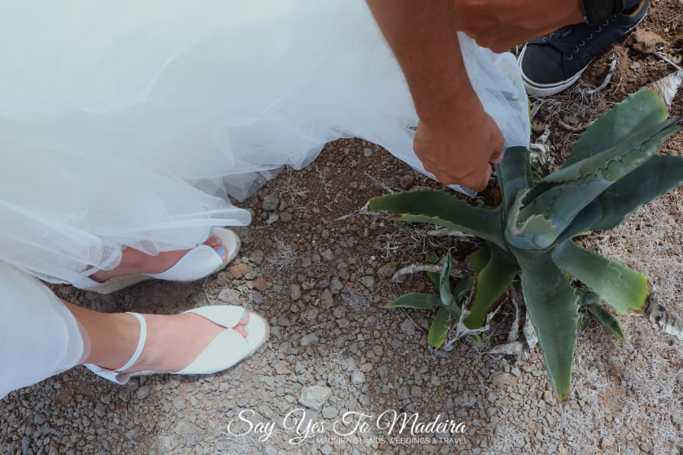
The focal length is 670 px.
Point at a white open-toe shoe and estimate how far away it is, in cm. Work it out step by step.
Pixel: (212, 352)
Endpoints: (92, 371), (267, 327)
Size in pixels = sqrt((267 - 92)**2 + (371 - 327)**2) = 180 px
True size ~ 24.3 cm
Depth = focal length * true size / size in pixels = 670 * 24.3 / 180 = 90.5 cm
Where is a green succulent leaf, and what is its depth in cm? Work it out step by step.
Pixel: (581, 186)
Endpoints: (508, 238), (672, 119)
Size in pixels = sqrt((672 - 508)**2 + (238 - 119)**2) = 203 px
True size ~ 19.7 cm
Depth = focal length * true size / size in pixels = 670 * 19.7 / 203 = 65.0 cm
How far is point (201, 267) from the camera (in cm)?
91.2
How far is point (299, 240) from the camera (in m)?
0.940
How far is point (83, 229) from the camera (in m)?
0.677
